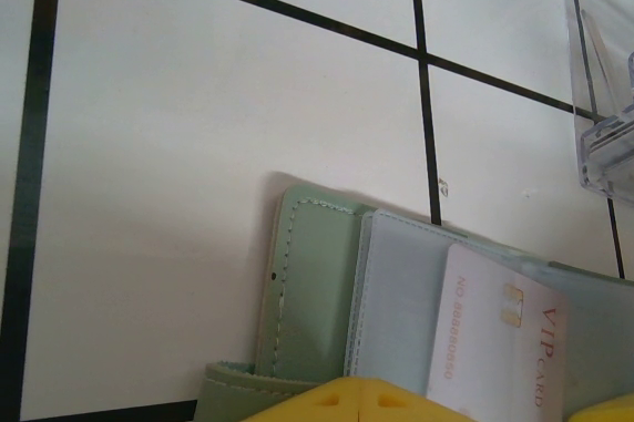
Judging by eye, the white credit card is 4.7 inches from the camera.
Horizontally, the white credit card is offset from the gripper to the right.
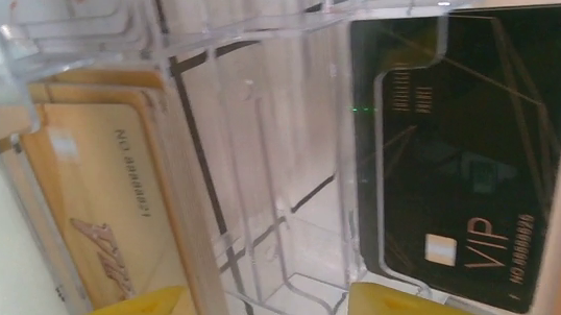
Judging by eye, the dark card at pixel x=460, y=134 is 4.4 inches from the camera.
Horizontally, the dark card at pixel x=460, y=134 is offset from the gripper to the right.
